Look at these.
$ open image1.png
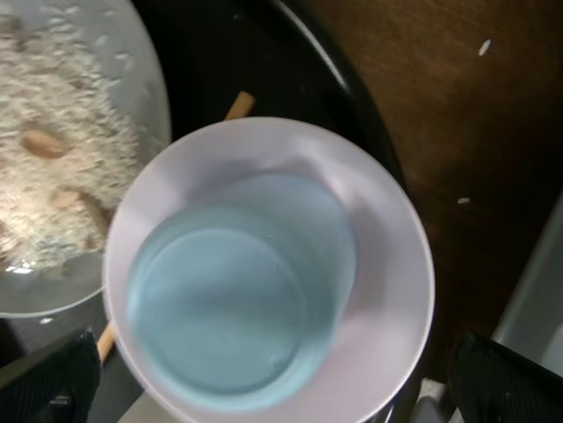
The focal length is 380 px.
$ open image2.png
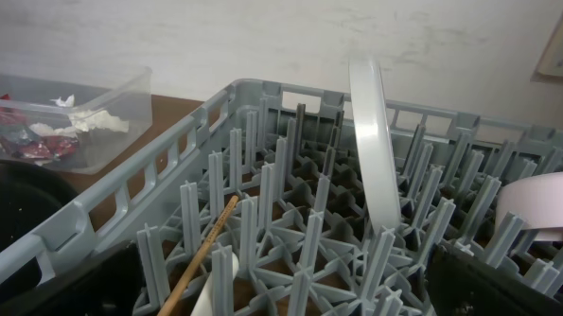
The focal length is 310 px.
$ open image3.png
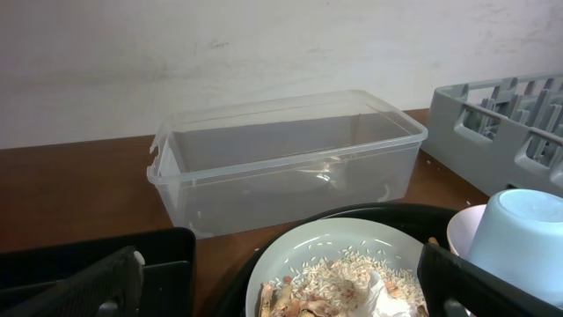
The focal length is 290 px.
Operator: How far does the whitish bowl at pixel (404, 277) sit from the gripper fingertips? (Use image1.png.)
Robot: About 5.7 cm.
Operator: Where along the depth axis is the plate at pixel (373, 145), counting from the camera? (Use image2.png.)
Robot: I'd estimate 22.5 cm.
